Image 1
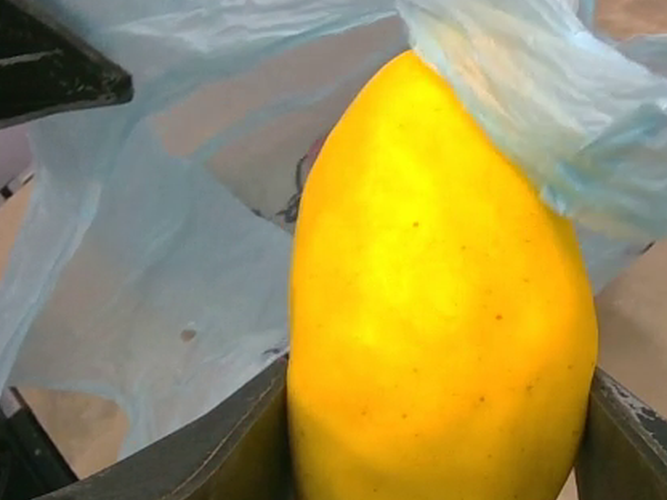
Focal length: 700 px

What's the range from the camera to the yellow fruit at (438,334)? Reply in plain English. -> Somewhere near 4.3 inches.
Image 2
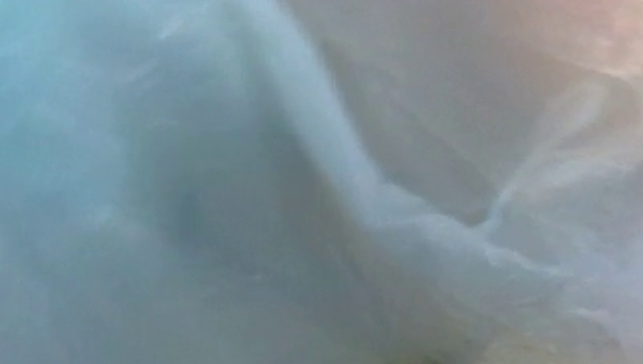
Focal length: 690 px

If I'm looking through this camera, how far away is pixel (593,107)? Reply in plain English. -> Approximately 6.0 inches.
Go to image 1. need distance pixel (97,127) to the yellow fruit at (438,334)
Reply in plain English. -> Roughly 8.5 inches.
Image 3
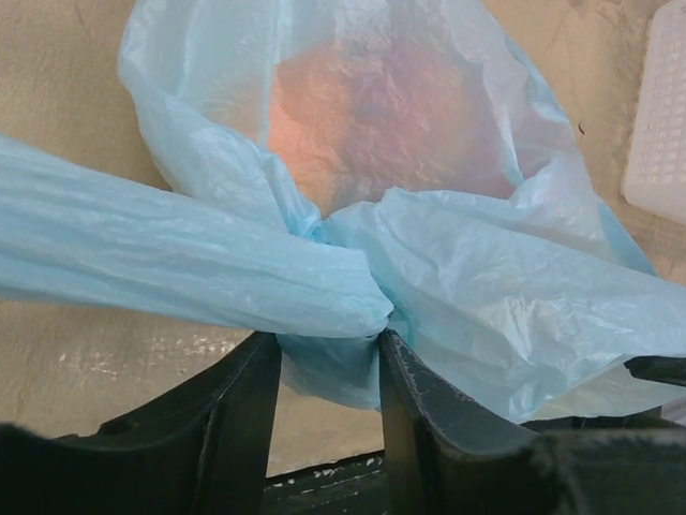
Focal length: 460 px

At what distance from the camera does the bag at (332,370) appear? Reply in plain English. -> Around 5.6 inches.
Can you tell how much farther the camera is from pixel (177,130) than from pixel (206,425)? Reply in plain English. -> Something like 2.4 inches.
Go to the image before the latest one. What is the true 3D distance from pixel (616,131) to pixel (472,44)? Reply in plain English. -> The distance is about 1.4 inches.
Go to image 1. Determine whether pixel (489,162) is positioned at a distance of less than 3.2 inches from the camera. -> no
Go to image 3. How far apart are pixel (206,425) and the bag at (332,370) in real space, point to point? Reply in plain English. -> About 2.8 inches, straight-line.
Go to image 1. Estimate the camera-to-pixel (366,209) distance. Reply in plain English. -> Pixel (366,209) sits about 4.8 inches away.
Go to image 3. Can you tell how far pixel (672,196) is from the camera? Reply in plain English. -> Maybe 15.7 inches.
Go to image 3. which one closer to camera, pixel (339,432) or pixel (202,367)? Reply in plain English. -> Pretty sure it's pixel (202,367).
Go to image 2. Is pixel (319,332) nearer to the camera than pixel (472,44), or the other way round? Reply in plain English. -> Closer: pixel (319,332)
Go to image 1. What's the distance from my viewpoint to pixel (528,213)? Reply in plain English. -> Somewhere near 4.7 inches.
